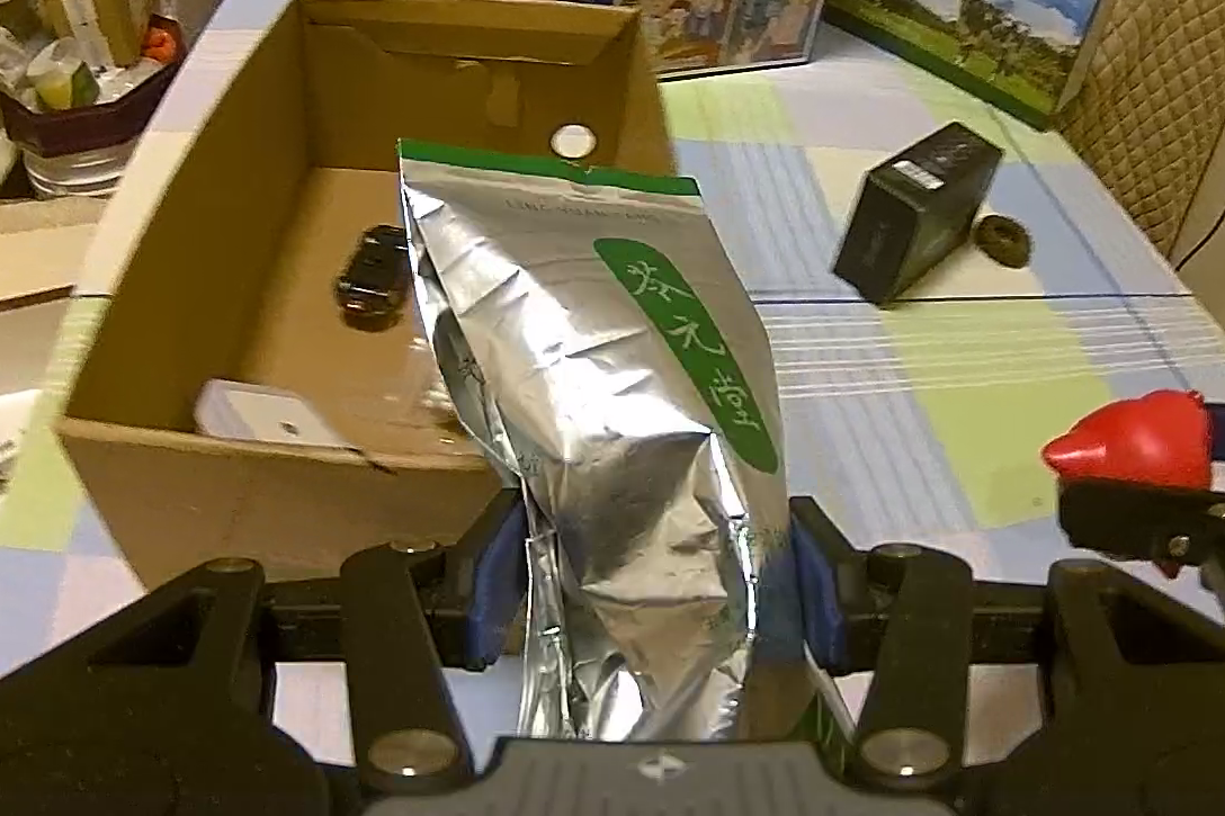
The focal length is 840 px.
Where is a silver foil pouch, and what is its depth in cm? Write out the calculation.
Location: (598, 339)
Opposite edges: (491, 457), (775, 389)
Span in pixels = √((775 − 491)² + (457 − 389)²) = 292 px
True span ≈ 5.3 cm
Distance from the camera = focal length × true span / span in pixels = 840 × 5.3 / 292 = 15.2 cm
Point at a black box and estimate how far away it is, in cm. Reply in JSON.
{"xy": [917, 202], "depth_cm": 46.9}
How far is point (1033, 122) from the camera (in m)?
0.746
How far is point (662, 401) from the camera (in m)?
0.138
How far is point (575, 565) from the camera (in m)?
0.131
